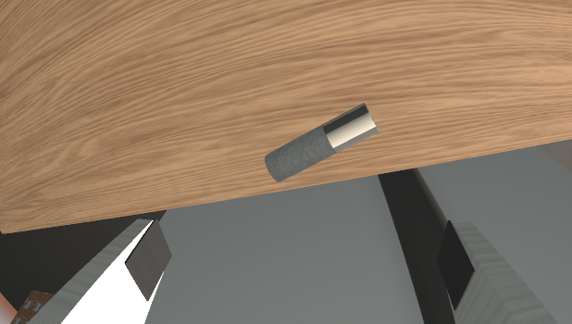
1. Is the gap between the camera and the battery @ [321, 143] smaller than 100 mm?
no
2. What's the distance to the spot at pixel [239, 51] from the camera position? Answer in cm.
15.6 cm
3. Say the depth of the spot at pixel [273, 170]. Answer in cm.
16.7 cm
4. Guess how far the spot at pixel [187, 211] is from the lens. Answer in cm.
71.3 cm
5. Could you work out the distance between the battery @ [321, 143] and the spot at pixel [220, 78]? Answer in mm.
69 mm
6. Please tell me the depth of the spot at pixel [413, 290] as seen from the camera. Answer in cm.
35.1 cm
